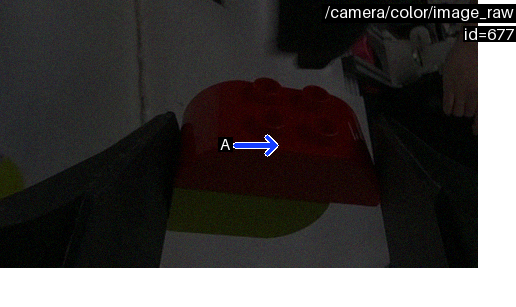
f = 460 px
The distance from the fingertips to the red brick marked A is 0.022 metres.
